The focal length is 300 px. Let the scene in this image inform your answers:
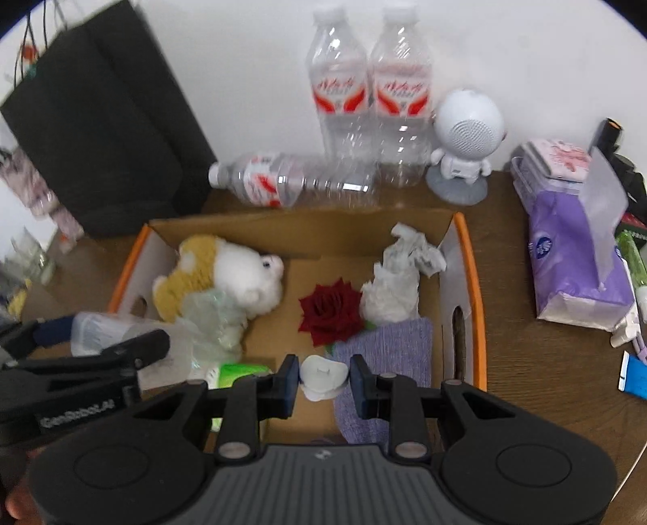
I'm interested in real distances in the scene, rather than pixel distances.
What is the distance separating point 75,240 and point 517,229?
29.52 inches

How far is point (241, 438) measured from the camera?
0.061 meters

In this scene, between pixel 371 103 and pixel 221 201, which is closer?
pixel 371 103

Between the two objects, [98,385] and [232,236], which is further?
[232,236]

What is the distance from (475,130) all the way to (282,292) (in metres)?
0.262

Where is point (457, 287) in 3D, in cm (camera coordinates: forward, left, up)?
(23.8, -11.2, 0.3)

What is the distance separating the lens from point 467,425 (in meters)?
0.062

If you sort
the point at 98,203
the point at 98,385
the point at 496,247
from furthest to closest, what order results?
the point at 98,203
the point at 496,247
the point at 98,385

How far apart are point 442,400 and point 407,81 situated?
280 millimetres

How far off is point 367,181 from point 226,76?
226 mm

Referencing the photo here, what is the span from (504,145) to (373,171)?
20.8cm

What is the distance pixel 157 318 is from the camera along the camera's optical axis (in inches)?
12.37

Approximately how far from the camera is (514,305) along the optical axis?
0.266m

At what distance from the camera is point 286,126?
1.178 ft

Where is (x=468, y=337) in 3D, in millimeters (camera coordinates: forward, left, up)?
(203, -107, -34)

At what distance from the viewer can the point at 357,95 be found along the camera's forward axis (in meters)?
0.257

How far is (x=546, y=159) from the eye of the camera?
0.824ft

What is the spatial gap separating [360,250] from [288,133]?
20.3 centimetres

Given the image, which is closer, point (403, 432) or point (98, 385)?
point (403, 432)

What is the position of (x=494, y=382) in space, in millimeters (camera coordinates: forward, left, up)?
(236, -156, -83)

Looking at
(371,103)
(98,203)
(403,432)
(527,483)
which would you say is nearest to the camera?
(527,483)

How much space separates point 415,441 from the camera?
0.197ft

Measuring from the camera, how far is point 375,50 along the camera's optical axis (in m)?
0.223
